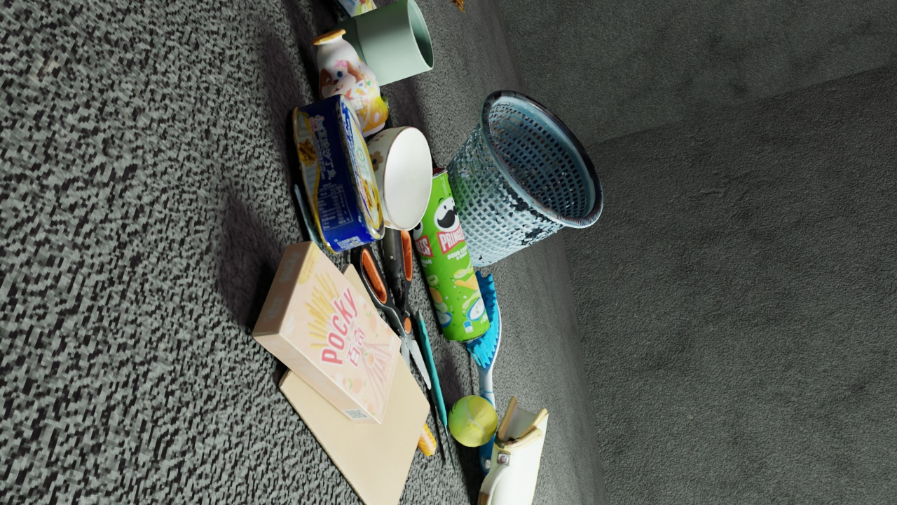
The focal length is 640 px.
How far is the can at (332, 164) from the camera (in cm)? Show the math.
Edges: (318, 102), (356, 247)
Real span across the view ≈ 14.2 cm
Apparent span = √((356 − 318)² + (247 − 102)²) = 150 px
Depth = focal length × real span / apparent span = 640 × 14.2 / 150 = 60.6 cm
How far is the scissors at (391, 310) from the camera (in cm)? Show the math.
Edges: (395, 230), (428, 390)
Real span across the view ≈ 18.4 cm
Apparent span = √((428 − 395)² + (390 − 230)²) = 163 px
Depth = focal length × real span / apparent span = 640 × 18.4 / 163 = 72.2 cm
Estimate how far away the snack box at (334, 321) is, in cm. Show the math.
Edges: (289, 245), (379, 423)
Real span across the view ≈ 16.3 cm
Apparent span = √((379 − 289)² + (423 − 245)²) = 199 px
Depth = focal length × real span / apparent span = 640 × 16.3 / 199 = 52.4 cm
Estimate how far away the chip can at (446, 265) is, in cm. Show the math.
Edges: (432, 173), (479, 337)
Real span across the view ≈ 23.3 cm
Apparent span = √((479 − 432)² + (337 − 173)²) = 171 px
Depth = focal length × real span / apparent span = 640 × 23.3 / 171 = 87.2 cm
